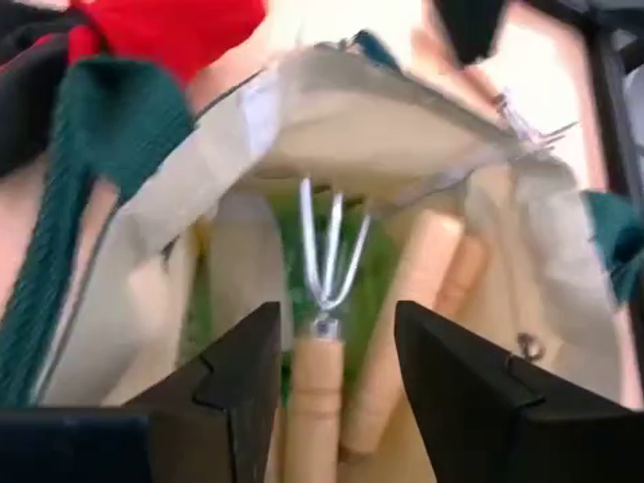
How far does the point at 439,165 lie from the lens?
0.495 ft

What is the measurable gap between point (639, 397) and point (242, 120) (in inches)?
14.00

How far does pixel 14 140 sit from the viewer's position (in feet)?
0.63

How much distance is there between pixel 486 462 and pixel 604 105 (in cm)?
47.5

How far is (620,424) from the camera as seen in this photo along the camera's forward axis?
43mm

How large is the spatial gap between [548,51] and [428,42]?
152 millimetres

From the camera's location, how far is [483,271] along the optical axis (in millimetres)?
168

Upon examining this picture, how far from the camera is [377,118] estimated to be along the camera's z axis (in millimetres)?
134

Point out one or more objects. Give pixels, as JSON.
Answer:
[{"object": "wooden-handled silver rake", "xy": [321, 302]}]

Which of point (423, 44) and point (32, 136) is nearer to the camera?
point (32, 136)

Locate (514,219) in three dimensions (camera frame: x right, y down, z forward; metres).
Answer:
(0.066, -0.008, 0.154)

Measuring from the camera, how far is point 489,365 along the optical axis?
72 millimetres

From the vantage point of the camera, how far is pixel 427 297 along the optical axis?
15.0 cm

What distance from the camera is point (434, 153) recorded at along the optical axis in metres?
0.15

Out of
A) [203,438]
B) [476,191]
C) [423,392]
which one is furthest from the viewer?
[476,191]

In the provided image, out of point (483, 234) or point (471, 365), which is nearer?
point (471, 365)

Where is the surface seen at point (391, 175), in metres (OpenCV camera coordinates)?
(0.024, -0.023, 0.153)

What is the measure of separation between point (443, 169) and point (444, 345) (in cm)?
8.6
